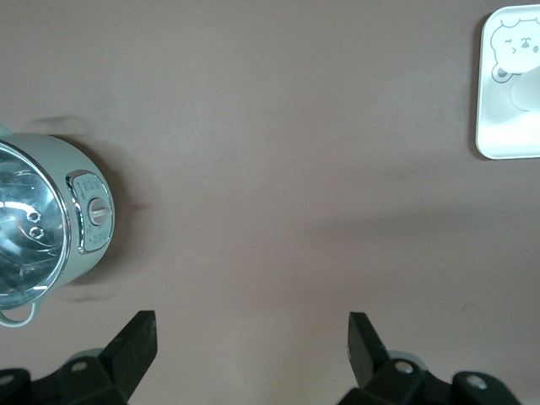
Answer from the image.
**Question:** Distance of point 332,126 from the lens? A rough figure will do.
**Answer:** Estimated at 0.52 m.

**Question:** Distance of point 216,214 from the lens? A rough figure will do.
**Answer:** Estimated at 0.55 m.

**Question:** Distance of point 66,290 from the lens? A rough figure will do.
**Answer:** Estimated at 0.59 m.

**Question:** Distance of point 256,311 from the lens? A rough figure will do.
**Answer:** Estimated at 0.58 m.

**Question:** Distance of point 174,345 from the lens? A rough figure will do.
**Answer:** Estimated at 0.60 m.

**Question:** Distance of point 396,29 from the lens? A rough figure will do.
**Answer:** Estimated at 0.50 m.

